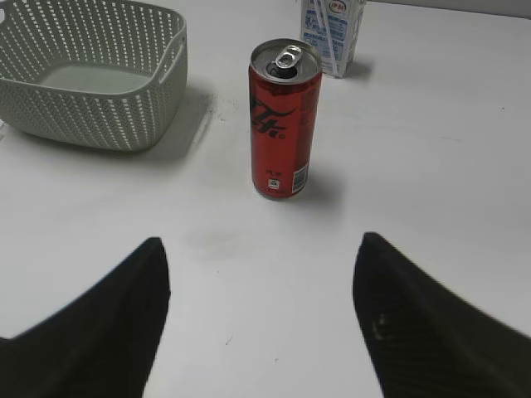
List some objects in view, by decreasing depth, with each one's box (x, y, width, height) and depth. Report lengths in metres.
gray plastic basket: [0, 0, 188, 152], 0.511 m
white drink carton: [300, 0, 67, 77], 0.456 m
red soda can: [249, 39, 73, 159], 0.291 m

